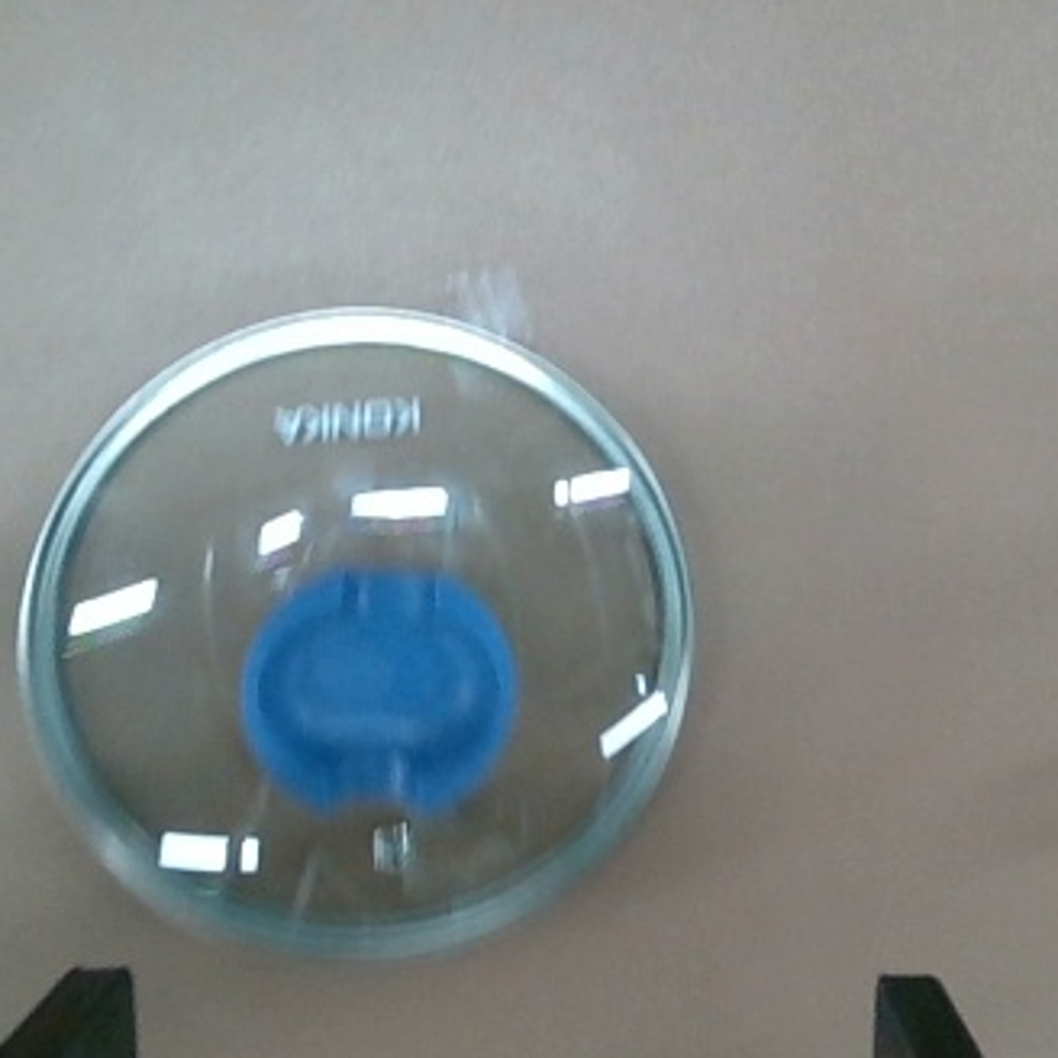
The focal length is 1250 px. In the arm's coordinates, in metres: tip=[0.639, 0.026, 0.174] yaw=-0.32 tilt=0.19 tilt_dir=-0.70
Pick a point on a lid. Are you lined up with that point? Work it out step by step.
Lid: at (356, 608)
Where the gripper would land: (439, 674)
Offset right in the image: about -0.021 m
Offset up in the image: about 0.017 m
Image right, in the arm's axes = (cos(yaw), sin(yaw)) = (cos(-0.32), sin(-0.32)) = (0.949, -0.315)
Image up, in the arm's axes = (-sin(yaw), cos(yaw)) = (0.315, 0.949)
Move = offset right * image right + offset up * image up = -0.021 * (0.949, -0.315) + 0.017 * (0.315, 0.949) = (-0.015, 0.023) m
Target = tip + move = (0.639, 0.026) + (-0.015, 0.023) = (0.624, 0.049) m
Distance to move = sqrt((-0.015)^2 + 0.023^2) = 0.027 m
Lined up (within 0.02 m)? 0.027 >= 0.02, so no
